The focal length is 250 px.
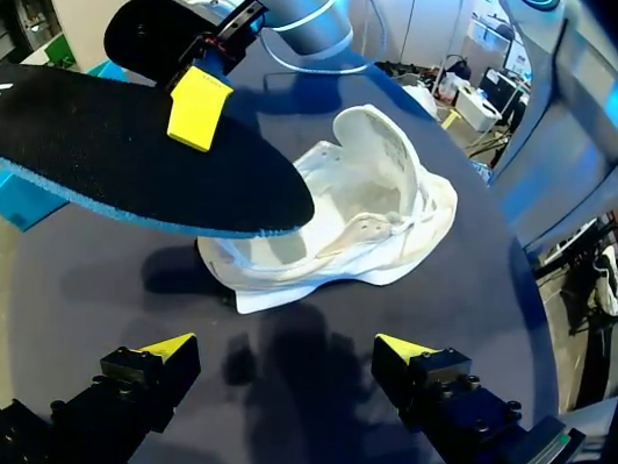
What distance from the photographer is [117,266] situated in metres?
0.249

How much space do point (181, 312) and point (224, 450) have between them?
0.162m

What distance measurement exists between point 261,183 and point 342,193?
0.129 meters

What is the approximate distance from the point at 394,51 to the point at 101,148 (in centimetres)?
270.8

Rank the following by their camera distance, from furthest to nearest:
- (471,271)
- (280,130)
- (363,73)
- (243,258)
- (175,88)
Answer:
1. (363,73)
2. (280,130)
3. (471,271)
4. (243,258)
5. (175,88)

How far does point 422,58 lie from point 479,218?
2656 millimetres

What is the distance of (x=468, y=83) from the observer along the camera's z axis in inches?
65.74

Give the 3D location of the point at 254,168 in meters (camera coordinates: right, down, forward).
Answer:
(-0.027, -0.033, 0.120)

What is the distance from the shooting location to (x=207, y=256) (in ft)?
0.561

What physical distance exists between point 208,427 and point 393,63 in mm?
2836

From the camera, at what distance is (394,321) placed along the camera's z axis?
0.240m

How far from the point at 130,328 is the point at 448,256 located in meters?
0.402

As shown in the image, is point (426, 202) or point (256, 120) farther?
point (256, 120)

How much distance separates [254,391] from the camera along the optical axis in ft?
0.657

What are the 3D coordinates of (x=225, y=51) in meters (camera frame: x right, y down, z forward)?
(-0.054, -0.127, 0.130)

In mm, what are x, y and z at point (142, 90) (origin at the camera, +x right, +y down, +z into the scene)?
(-77, -70, 82)

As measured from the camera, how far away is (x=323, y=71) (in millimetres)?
480

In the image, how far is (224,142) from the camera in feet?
0.369

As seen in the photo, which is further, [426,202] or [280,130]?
[280,130]

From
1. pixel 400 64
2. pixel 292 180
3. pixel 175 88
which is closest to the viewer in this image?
pixel 175 88

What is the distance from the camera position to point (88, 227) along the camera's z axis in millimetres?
274

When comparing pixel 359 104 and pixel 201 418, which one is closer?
pixel 201 418

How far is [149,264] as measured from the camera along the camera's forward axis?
0.255 meters
